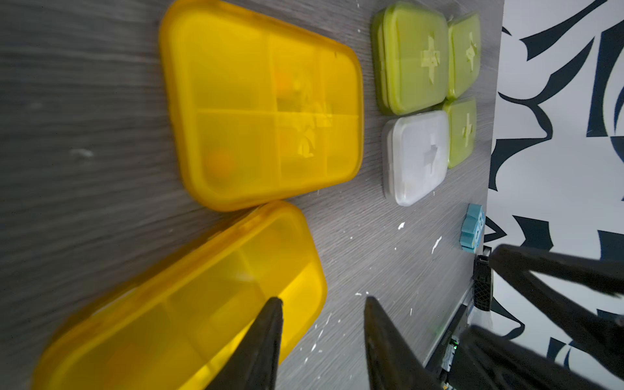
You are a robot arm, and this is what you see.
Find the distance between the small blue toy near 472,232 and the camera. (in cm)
Approximately 35.7 cm.
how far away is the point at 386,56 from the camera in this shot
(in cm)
It's 14.9 cm away.
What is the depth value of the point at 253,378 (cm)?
That's 6.1 cm.
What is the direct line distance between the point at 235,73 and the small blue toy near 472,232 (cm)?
Somewhere around 41.2 cm.
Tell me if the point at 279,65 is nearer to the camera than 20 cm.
Yep
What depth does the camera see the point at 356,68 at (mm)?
The depth is 118 mm.
